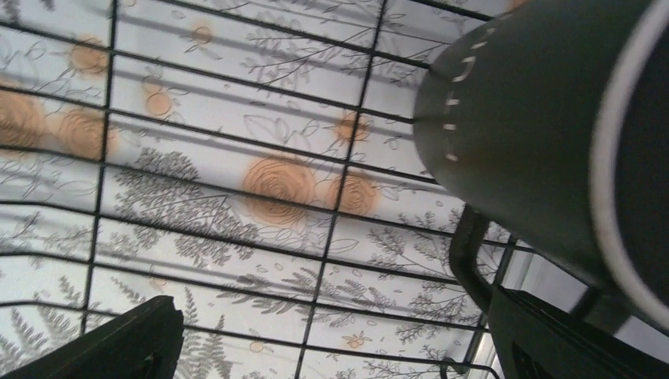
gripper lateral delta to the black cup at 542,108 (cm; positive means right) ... 4.3
